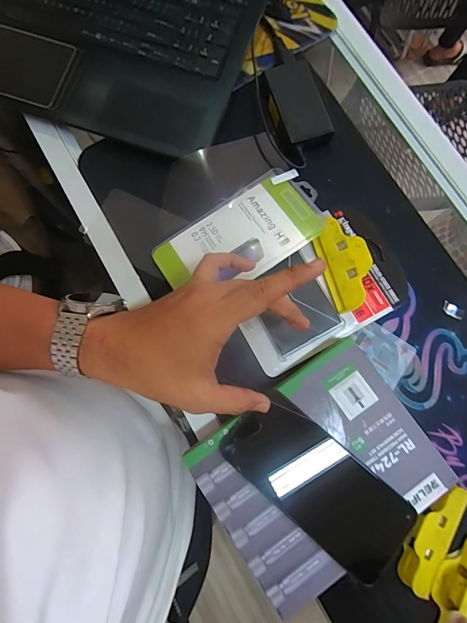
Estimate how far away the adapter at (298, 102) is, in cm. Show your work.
Opposite edges: (281, 63), (314, 143)
Physical size ≈ 9.3 cm
Size in pixels = √((314 - 281)² + (143 - 63)²) = 87 px
Focal length ≈ 360 px
Distance from the camera = focal length · physical size / size in pixels = 360 · 9.3 / 87 = 38.5 cm
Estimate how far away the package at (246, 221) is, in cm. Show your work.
Opposite edges: (171, 288), (306, 196)
Physical size ≈ 16.8 cm
Size in pixels = √((306 - 171)² + (288 - 196)²) = 163 px
Distance from the camera = focal length · physical size / size in pixels = 360 · 16.8 / 163 = 37.1 cm
